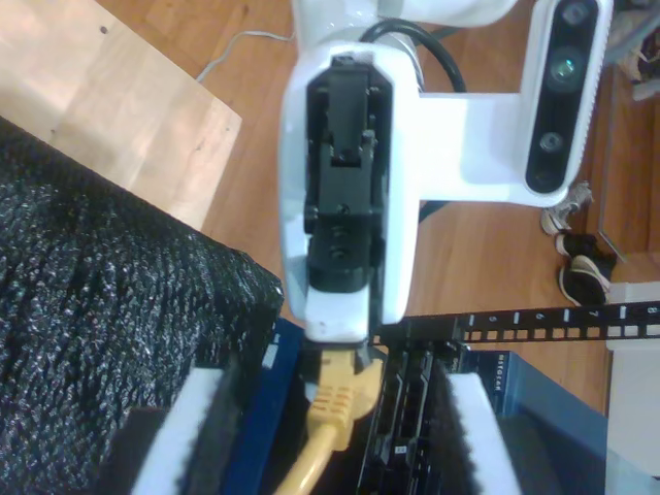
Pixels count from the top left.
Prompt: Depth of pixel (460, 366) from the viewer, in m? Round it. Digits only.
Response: 0.55

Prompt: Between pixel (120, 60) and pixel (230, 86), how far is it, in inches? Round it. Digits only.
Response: 40

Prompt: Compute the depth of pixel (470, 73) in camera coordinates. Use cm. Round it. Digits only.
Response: 234

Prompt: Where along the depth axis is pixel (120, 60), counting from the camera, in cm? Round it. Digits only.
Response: 63

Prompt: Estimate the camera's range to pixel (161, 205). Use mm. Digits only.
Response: 654

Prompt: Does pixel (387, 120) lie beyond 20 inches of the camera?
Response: no

